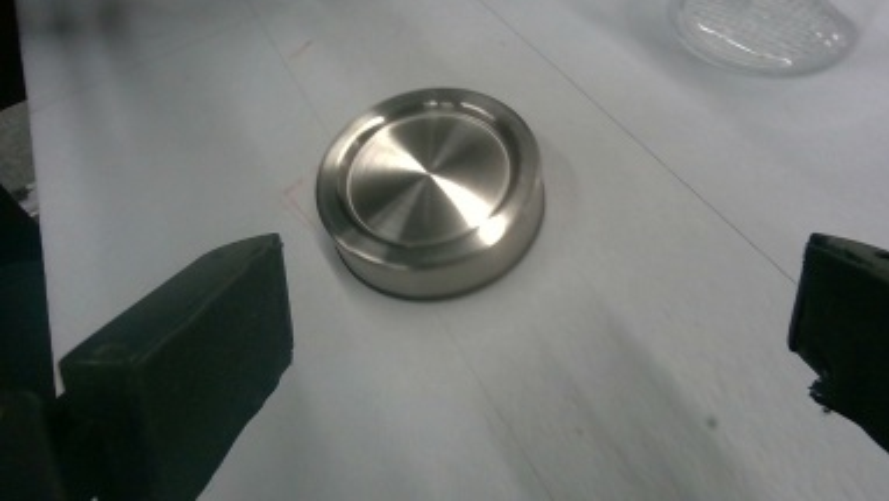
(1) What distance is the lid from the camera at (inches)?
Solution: In camera coordinates, the lid has a depth of 6.1 inches.
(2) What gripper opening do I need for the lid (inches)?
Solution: The width of the lid is 2.7 inches.
